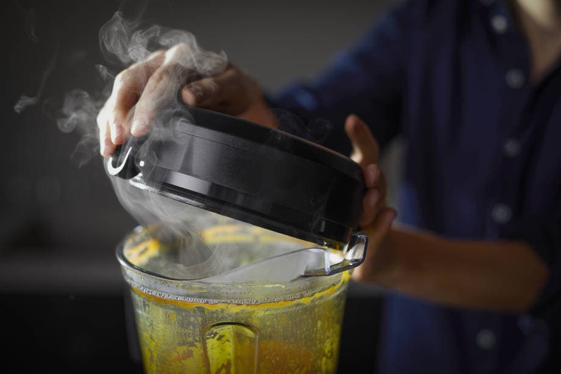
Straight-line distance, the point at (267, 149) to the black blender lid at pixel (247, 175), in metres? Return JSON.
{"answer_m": 0.021}
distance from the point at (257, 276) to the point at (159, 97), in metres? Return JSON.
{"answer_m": 0.136}
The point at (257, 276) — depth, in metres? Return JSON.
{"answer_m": 0.511}
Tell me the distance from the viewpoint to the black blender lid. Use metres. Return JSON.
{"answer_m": 0.484}
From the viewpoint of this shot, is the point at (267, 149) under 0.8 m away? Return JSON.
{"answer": true}
